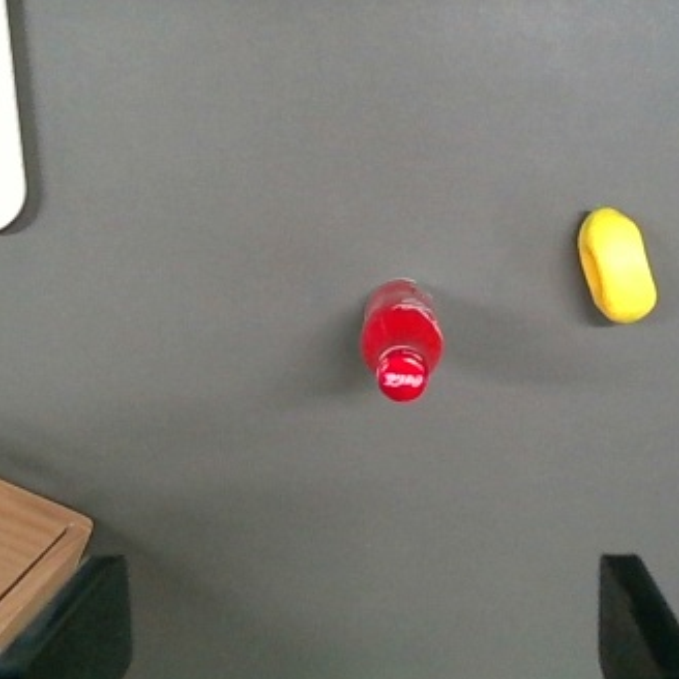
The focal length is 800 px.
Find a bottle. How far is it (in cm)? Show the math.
Position in the image: (402, 336)
Opposite edges: (361, 340), (441, 340)
Size in the image = 441 - 361 = 80 px
True size ≈ 5.2 cm
Depth = focal length · true size / size in the image = 800 · 5.2 / 80 = 52.0 cm
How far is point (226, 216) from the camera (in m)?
0.603
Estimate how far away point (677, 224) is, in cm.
61.5
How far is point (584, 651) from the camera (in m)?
0.675
